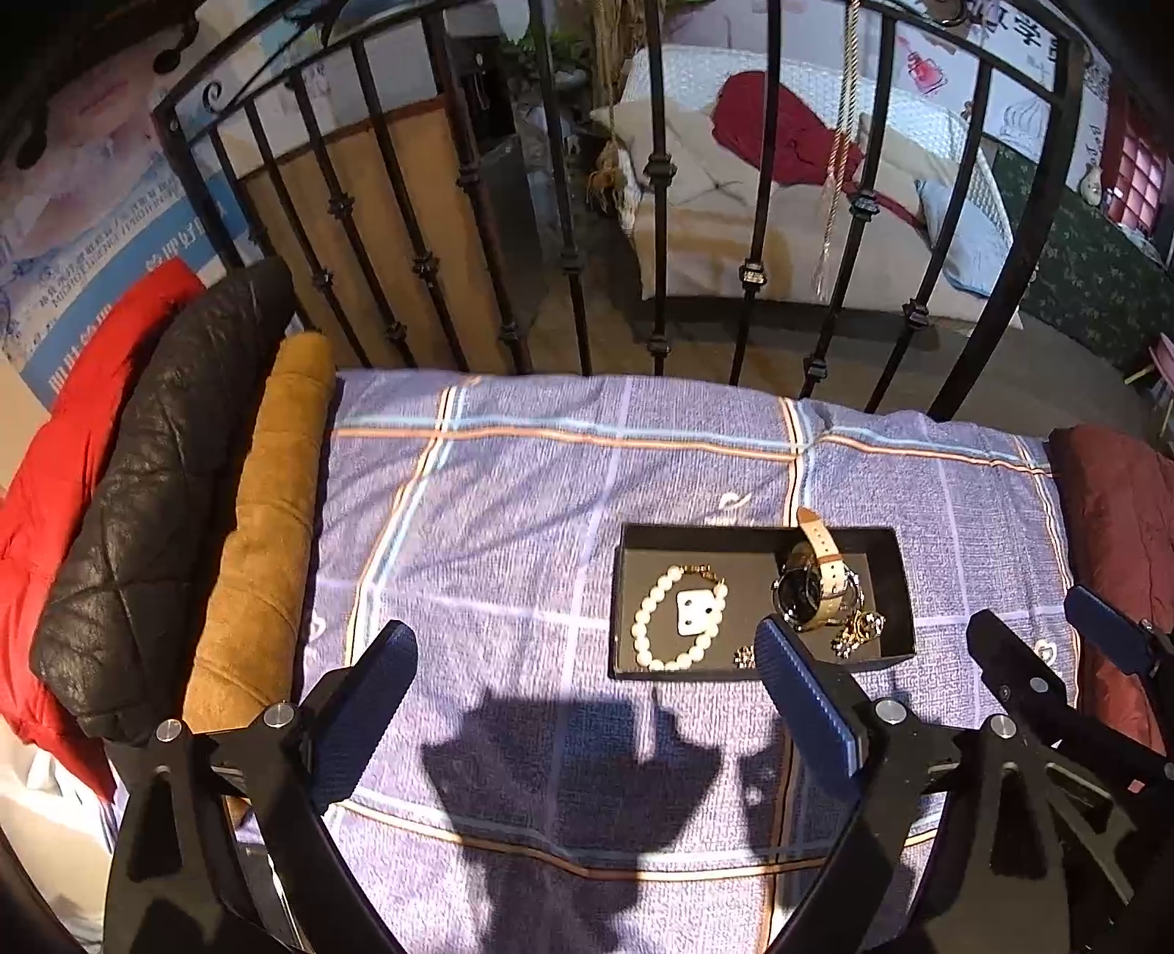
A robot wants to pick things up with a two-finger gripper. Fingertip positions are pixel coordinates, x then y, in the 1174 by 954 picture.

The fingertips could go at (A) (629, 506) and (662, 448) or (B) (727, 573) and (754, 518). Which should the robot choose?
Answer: B

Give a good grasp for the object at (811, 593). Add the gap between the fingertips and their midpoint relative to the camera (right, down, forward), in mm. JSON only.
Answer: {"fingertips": [[761, 564], [774, 517]], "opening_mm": 38, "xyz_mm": [123, 31, 287]}

